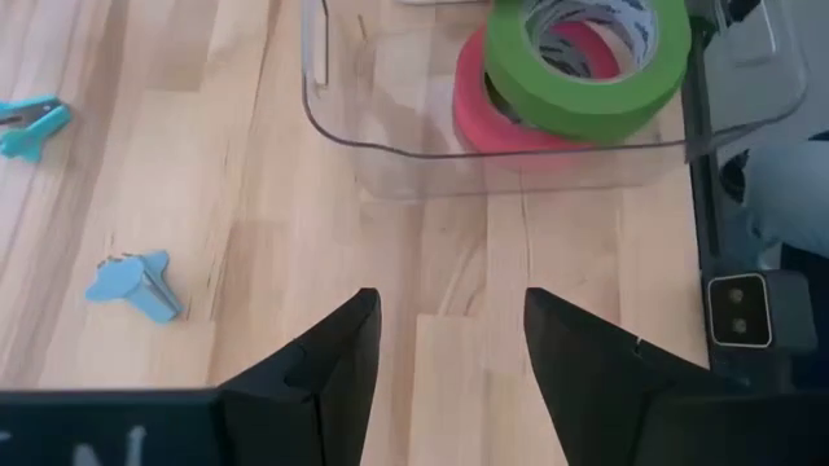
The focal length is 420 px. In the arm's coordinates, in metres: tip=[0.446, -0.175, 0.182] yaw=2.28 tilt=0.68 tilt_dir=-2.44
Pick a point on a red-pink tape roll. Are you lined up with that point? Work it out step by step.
Red-pink tape roll: pixel (490, 133)
Where the gripper would land if it went straight down: (434, 354)
Error right in the image ≈ 0.041 m
Error up in the image ≈ 0.149 m
Image right, in the arm's axes = (cos(yaw), sin(yaw)) = (cos(2.28), sin(2.28)) = (-0.651, 0.759)
Image up, in the arm's axes = (-sin(yaw), cos(yaw)) = (-0.759, -0.651)
Move = error right · image right + error up · image up = 0.041 · (-0.651, 0.759) + 0.149 · (-0.759, -0.651) = (-0.140, -0.066) m
New position = tip + move = (0.446, -0.175) + (-0.140, -0.066) = (0.306, -0.241) m
Length of the move = √((-0.140)² + (-0.066)²) = 0.155 m
Lined up (within 0.02 m)? 0.155 ≥ 0.02, so no
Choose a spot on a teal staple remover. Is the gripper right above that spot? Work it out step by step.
Teal staple remover: pixel (35, 117)
Where the gripper would land if it went straight down: (434, 354)
Error right in the image ≈ -0.303 m
Error up in the image ≈ 0.174 m
Image right, in the arm's axes = (cos(yaw), sin(yaw)) = (cos(2.28), sin(2.28)) = (-0.651, 0.759)
Image up, in the arm's axes = (-sin(yaw), cos(yaw)) = (-0.759, -0.651)
Move = error right · image right + error up · image up = -0.303 · (-0.651, 0.759) + 0.174 · (-0.759, -0.651) = (0.065, -0.343) m
New position = tip + move = (0.446, -0.175) + (0.065, -0.343) = (0.511, -0.518) m
Length of the move = √(0.065² + (-0.343)²) = 0.349 m
Lined up (within 0.02 m)? 0.349 ≥ 0.02, so no
